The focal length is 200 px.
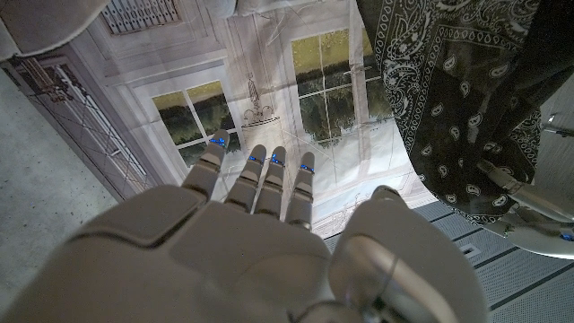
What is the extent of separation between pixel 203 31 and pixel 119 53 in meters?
0.176

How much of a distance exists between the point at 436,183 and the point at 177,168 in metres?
0.630

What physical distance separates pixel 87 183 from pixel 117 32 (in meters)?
0.441

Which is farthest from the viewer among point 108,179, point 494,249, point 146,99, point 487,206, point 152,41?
point 494,249

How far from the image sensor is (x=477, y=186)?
1.043 feet

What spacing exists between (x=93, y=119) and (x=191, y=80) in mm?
226

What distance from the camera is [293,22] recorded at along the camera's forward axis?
467 mm

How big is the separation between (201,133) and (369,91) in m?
0.478

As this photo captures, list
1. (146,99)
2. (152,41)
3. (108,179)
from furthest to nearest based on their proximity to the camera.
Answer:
(108,179), (146,99), (152,41)

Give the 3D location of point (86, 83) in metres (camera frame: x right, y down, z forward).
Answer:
(-0.426, -0.163, 0.416)

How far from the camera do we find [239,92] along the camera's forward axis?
51.7 centimetres

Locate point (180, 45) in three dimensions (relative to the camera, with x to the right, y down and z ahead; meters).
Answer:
(-0.243, -0.251, 0.440)

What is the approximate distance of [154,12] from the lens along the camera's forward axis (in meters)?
0.404

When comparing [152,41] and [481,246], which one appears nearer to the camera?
[152,41]

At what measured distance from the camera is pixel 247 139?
57.3 centimetres

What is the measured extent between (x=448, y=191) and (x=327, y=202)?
1.267 ft

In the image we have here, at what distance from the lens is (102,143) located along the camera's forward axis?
1.555 feet

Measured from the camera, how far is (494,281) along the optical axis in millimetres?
1318

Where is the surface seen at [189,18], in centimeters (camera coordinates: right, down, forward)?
(-21.4, -29.4, 42.2)

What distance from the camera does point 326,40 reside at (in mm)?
501

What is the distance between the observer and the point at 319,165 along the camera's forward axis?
0.622 meters

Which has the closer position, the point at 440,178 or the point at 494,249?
the point at 440,178

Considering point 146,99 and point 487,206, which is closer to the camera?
point 487,206
